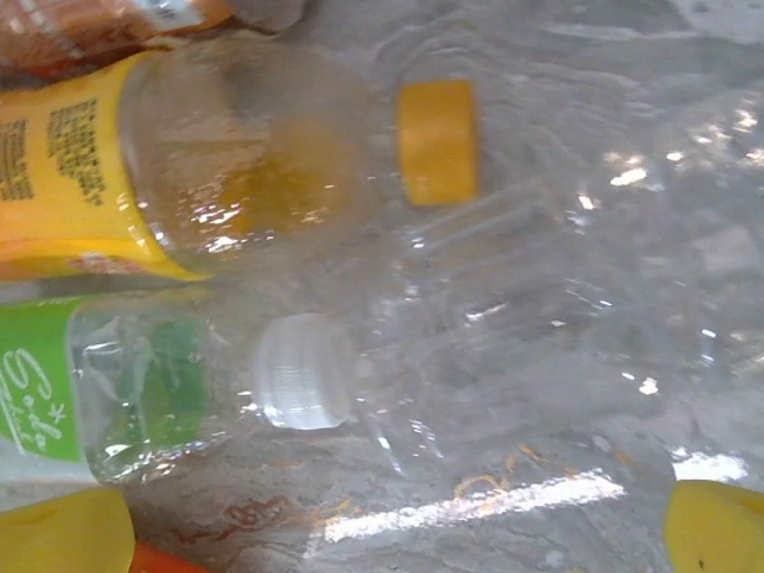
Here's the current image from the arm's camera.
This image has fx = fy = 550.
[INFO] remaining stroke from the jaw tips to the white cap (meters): 0.055
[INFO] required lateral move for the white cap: left
